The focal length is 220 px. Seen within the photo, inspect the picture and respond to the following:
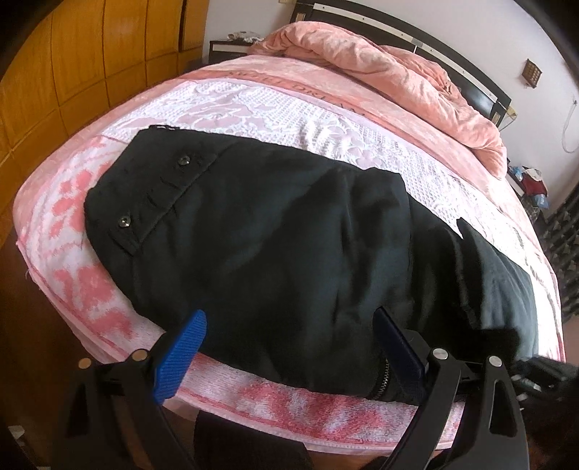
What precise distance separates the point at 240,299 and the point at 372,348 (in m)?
0.10

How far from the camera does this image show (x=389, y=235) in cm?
20.2

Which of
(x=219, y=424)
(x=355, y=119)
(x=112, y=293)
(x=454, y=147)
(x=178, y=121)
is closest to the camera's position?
(x=219, y=424)

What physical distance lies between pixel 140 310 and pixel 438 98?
1131 mm

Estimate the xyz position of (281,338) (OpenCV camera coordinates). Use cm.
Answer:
(-0.5, 6.3, 14.2)

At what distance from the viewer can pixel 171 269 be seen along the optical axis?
15.1 cm

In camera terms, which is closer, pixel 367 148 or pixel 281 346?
pixel 281 346

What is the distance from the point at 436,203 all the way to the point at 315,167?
0.26 metres

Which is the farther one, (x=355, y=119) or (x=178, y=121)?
(x=355, y=119)

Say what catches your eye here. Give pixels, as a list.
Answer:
- pink bedspread (90,299)

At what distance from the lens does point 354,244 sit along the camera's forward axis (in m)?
0.19

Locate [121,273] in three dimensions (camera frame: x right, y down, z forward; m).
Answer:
(-0.138, 0.023, 0.145)

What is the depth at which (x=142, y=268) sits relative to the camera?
0.15 m

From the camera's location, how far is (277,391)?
0.471ft

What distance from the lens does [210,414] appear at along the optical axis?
0.12 m

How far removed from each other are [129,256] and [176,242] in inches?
1.74

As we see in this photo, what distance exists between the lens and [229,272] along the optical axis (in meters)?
0.16

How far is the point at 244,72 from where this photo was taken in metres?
0.52
